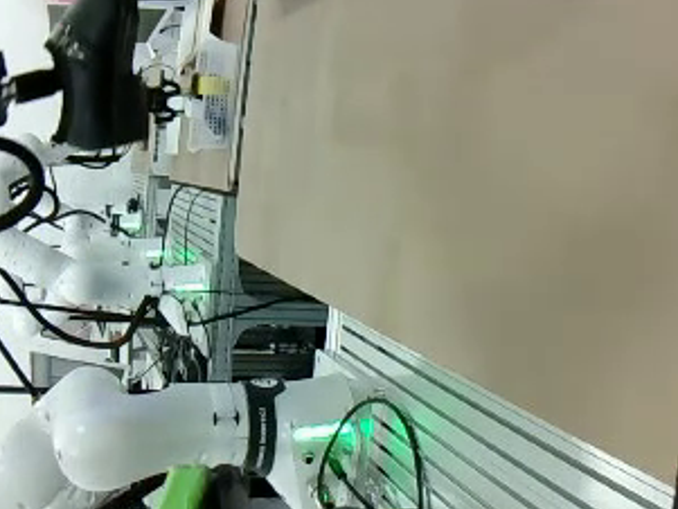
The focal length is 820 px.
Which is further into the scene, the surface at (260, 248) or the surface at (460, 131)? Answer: The surface at (260, 248) is further away.
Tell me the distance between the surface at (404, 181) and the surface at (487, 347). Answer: roughly 18.5 centimeters
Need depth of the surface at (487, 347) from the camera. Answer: Somewhere near 50.5 centimeters.
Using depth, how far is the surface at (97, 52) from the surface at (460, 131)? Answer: Estimated: 44.0 centimeters.
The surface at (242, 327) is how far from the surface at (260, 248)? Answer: The distance is about 102.2 centimeters.
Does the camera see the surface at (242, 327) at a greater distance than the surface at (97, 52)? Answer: yep
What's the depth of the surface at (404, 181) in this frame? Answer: The depth is 64.2 centimeters.
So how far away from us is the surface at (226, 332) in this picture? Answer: 203.3 centimeters from the camera.
